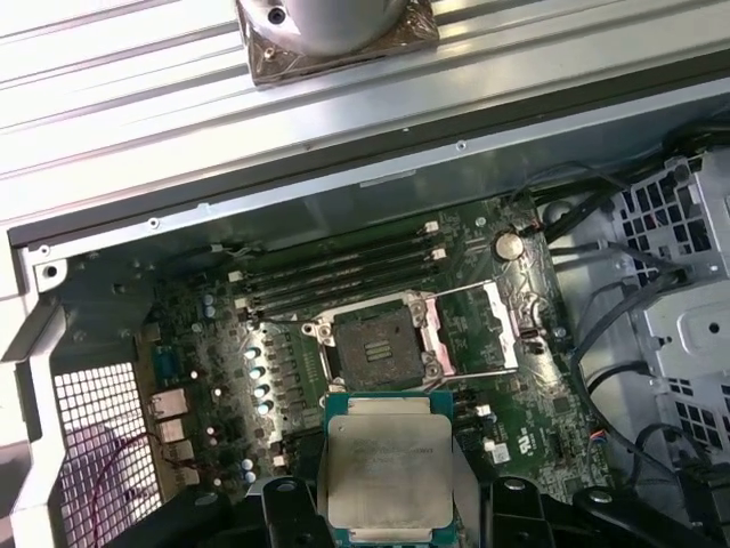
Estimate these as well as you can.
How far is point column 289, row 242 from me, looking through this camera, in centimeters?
34.2cm.
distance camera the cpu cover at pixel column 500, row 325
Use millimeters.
Around 336mm.
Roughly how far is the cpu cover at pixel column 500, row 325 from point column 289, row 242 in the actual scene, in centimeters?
roughly 17.0cm
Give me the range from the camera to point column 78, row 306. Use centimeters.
Somewhere near 22.3cm.
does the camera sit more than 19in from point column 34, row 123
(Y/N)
N.
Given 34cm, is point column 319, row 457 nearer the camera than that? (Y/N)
Y.
